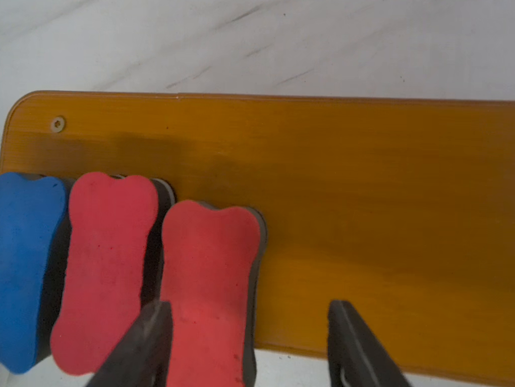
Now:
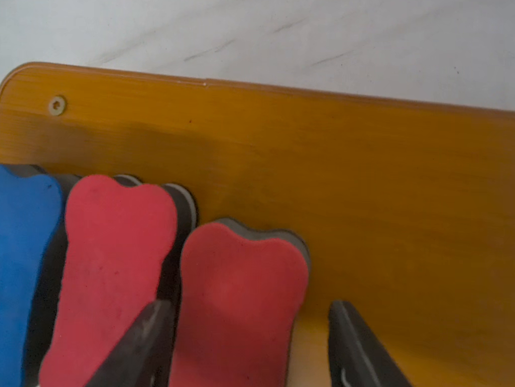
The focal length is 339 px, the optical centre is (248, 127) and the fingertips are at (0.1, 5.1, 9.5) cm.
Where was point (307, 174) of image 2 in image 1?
[261, 160]
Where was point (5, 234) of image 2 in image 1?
[19, 227]
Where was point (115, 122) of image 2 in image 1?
[106, 133]
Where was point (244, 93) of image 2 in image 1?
[208, 102]
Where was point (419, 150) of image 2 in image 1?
[346, 134]
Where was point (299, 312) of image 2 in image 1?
[258, 264]
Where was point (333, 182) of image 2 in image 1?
[282, 165]
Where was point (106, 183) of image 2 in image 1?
[101, 177]
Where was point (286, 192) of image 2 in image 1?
[245, 176]
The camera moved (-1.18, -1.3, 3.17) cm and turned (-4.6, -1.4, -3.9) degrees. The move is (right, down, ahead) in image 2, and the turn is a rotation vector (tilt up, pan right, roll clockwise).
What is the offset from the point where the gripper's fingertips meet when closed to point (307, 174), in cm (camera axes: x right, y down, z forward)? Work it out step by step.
Match in image 1: (261, 160)
Lens distortion: small
Corrected for the turn = (261, 160) rotated by (4.6, 1.4, 3.9) degrees = (268, 134)
Parallax in y = 134 − 174 = -40 px
Pixels from centre = 134 − 127 = 7 px
Depth = (focal length × move down − pixels from centre × move ahead) / parallax = (339 × (-1.3) − 7 × 3.17) / (-40) = (-440.7 − 22.19) / (-40) = -462.89 / (-40) = 11.6 cm
Right of the camera = (x − centre x) × depth / focal length = (307 − 248) × 11.6 / 339 = 2.0 cm
Down from the camera = (y − centre y) × depth / focal length = (174 − 127) × 11.6 / 339 = 1.6 cm
Offset = (right, down, depth) − fingertips = (2.0, 1.6, 11.6) − (0.1, 5.1, 9.5) = (1.9, -3.5, 2.1) cm
Would the fingertips close on that exact spot? no
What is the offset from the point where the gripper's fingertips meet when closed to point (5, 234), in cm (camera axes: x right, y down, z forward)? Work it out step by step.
Match in image 1: (19, 227)
Lens distortion: small
Corrected for the turn = (19, 227) rotated by (4.6, 1.4, 3.9) degrees = (30, 182)
Parallax in y = 182 − 234 = -52 px
Pixels from centre = 182 − 127 = 55 px
Depth = (focal length × move down − pixels from centre × move ahead) / parallax = (339 × (-1.3) − 55 × 3.17) / (-52) = (-440.7 − 174.35) / (-52) = -615.05 / (-52) = 11.8 cm
Right of the camera ≈ -8.4 cm
Down from the camera ≈ 3.5 cm
Offset = (right, down, depth) − fingertips = (-8.4, 3.5, 11.8) − (0.1, 5.1, 9.5) = (-8.5, -1.6, 2.3) cm
Would the fingertips close on that exact spot? no
